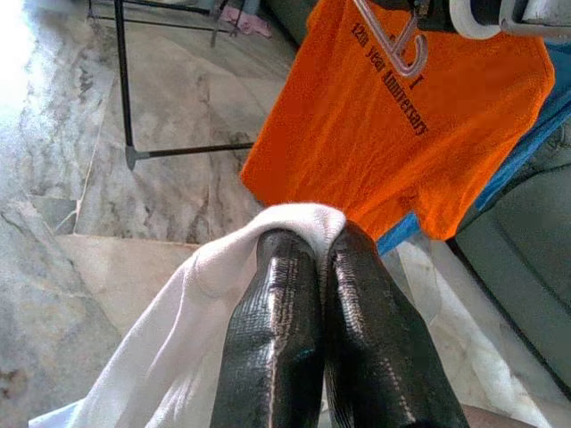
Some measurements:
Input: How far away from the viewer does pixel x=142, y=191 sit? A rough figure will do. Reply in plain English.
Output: It's about 0.93 m away.
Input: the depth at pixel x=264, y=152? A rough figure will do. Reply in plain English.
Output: Somewhere near 0.90 m.
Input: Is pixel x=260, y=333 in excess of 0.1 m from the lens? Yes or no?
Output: no
